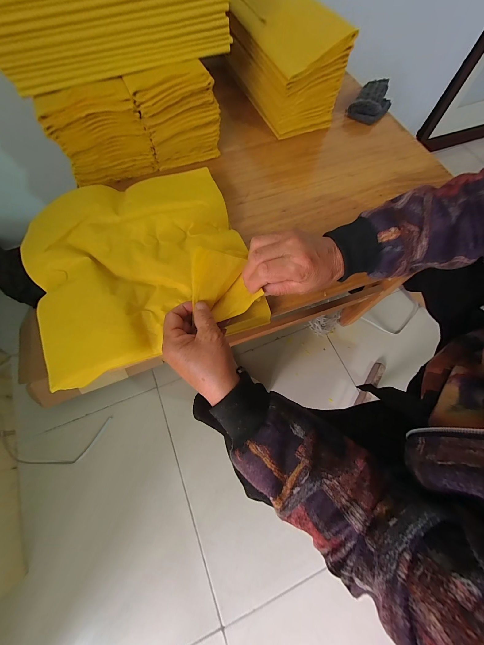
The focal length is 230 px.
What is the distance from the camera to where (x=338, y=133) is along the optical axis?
1.592 feet

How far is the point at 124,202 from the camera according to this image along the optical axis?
34.1 cm

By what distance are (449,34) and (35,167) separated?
1.367 metres

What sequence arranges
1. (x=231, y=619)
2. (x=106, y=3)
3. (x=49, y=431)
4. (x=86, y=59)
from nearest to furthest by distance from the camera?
(x=106, y=3)
(x=86, y=59)
(x=231, y=619)
(x=49, y=431)

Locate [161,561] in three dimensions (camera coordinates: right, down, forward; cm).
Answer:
(-20.9, 61.9, 59.7)

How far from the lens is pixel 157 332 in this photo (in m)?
0.290

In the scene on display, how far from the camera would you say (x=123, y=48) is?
323mm

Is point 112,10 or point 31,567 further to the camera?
point 31,567

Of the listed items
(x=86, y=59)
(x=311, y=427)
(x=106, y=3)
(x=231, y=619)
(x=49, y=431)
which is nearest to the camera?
(x=311, y=427)

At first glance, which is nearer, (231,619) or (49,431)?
(231,619)

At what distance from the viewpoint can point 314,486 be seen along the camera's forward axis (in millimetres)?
209

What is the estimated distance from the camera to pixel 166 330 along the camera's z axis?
250 mm

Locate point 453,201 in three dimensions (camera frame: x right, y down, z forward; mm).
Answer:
(225, -129, 246)

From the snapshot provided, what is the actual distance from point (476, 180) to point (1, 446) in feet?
3.647

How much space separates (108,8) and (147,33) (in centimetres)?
4.7

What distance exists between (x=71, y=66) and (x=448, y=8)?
1.112m

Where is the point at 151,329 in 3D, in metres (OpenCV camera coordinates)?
(-0.115, 0.008, 0.290)

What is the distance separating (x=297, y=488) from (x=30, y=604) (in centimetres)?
81.4

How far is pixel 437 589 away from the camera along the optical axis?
0.140 meters

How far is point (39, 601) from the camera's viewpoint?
1.789 feet

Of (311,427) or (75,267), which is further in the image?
(75,267)

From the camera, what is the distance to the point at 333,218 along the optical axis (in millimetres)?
397

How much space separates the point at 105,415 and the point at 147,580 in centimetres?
42.7
